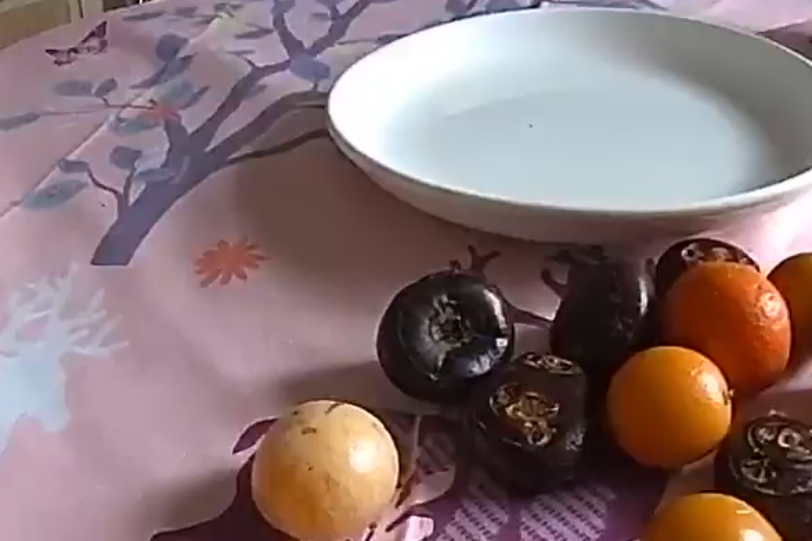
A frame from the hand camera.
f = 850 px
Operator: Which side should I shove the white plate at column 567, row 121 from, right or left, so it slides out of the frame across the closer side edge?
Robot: left
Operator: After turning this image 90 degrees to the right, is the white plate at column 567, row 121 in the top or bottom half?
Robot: bottom
